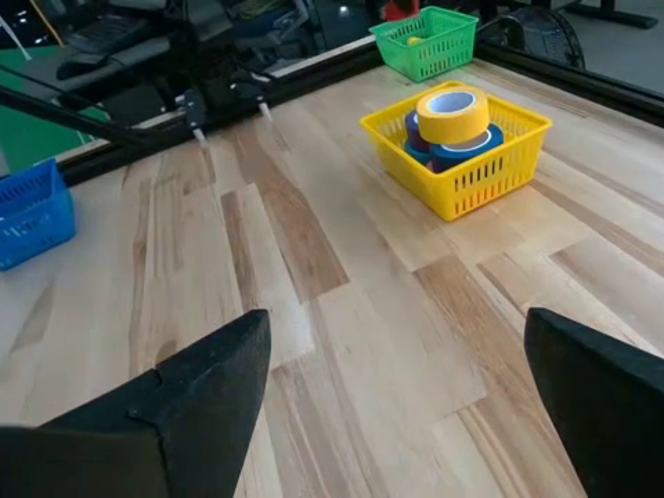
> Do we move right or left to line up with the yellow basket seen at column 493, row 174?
right
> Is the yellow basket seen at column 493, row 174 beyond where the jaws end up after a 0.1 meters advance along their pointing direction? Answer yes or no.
yes
